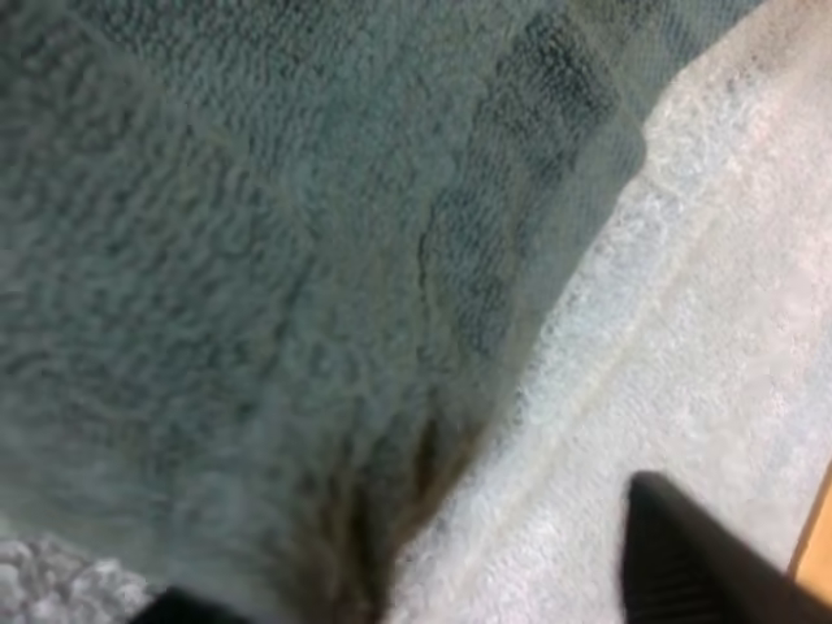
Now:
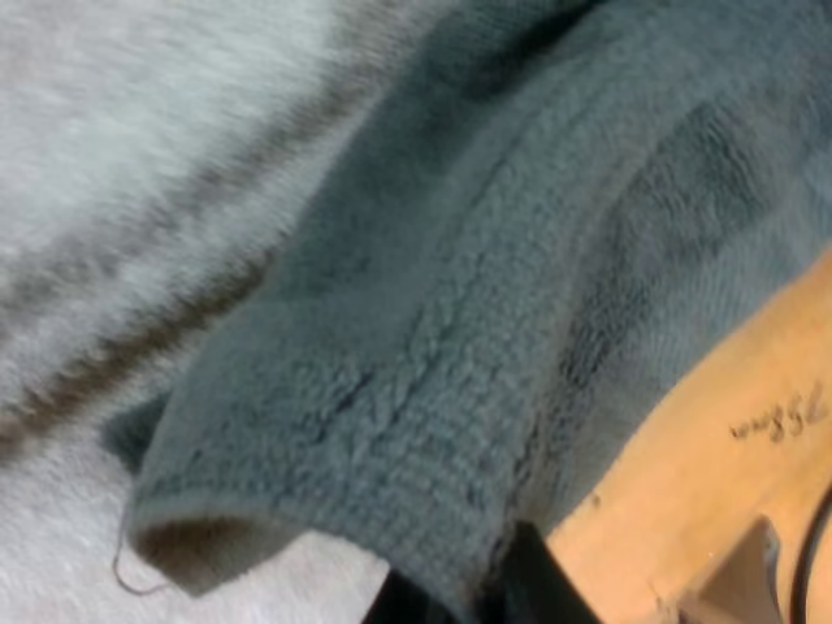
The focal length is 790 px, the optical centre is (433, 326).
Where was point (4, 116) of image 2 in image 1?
out of view
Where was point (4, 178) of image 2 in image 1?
out of view
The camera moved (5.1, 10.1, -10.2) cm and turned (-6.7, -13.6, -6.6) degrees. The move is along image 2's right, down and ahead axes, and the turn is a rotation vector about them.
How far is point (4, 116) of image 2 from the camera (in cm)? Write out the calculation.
In image 1: out of view, so can't triangulate
Estimated depth ≈ 20.6 cm
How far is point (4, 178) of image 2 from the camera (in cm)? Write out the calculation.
In image 1: out of view, so can't triangulate
Estimated depth ≈ 20.9 cm
